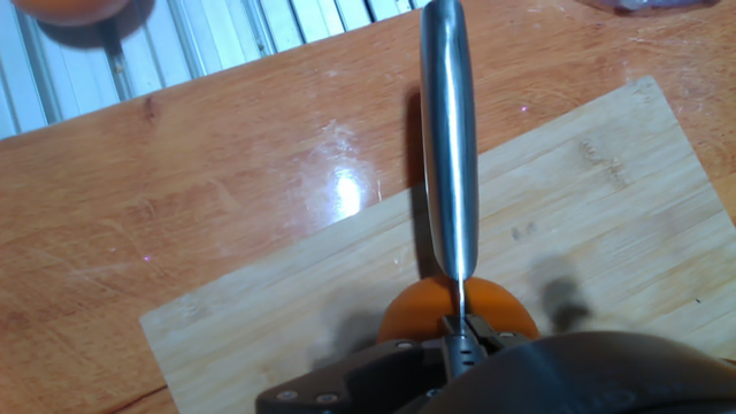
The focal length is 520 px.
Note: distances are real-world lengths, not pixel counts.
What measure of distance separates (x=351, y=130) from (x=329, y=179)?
0.111ft

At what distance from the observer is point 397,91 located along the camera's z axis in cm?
32.6

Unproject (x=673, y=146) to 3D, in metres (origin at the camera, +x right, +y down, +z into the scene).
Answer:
(0.178, -0.037, 0.311)

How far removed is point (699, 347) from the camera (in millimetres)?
299

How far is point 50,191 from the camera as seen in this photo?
30.9 cm

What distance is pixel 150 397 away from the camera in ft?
0.984

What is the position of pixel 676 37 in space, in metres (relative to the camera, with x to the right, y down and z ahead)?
(0.195, -0.111, 0.337)

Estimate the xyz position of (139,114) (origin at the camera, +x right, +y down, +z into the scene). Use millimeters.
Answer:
(-143, -58, 317)

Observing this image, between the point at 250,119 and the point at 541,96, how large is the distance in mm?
183

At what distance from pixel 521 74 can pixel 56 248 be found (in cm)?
30.1

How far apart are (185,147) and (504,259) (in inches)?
7.92

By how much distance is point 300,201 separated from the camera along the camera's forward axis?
1.035 ft

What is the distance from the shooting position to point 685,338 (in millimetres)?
300

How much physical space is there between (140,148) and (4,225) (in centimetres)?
9.0

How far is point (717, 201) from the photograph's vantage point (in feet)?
1.014

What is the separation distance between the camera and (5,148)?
1.019 feet

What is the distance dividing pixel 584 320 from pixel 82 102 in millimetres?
325

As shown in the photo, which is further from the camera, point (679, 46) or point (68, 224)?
point (679, 46)

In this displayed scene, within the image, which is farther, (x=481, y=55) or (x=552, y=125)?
(x=481, y=55)

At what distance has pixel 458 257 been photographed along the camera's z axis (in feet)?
0.653
